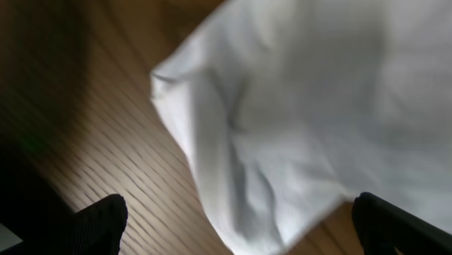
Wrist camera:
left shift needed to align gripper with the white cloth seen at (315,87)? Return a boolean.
false
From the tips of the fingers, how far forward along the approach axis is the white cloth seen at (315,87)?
10.7 centimetres
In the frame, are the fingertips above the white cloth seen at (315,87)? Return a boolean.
false
